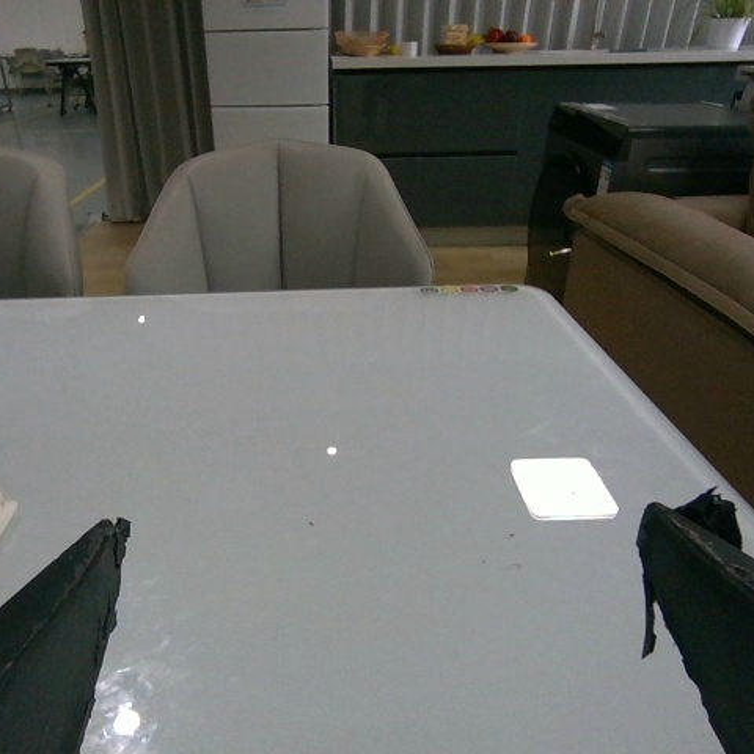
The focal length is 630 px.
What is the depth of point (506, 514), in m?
0.493
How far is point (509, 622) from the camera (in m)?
0.402
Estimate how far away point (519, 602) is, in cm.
41.6
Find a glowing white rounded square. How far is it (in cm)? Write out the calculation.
Position in the image: (561, 487)
Endpoints: (519, 489), (607, 489)
Apparent size = 607 - 519 = 88 px
Real size ~ 7.3 cm
Distance from the camera = focal length * real size / apparent size = 630 * 7.3 / 88 = 52.3 cm
